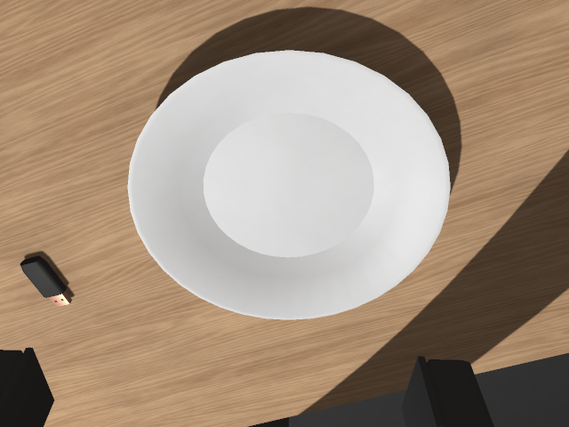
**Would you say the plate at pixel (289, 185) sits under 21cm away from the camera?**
no

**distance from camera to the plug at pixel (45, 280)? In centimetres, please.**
33.9cm

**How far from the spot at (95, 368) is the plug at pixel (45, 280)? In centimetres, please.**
11.1cm

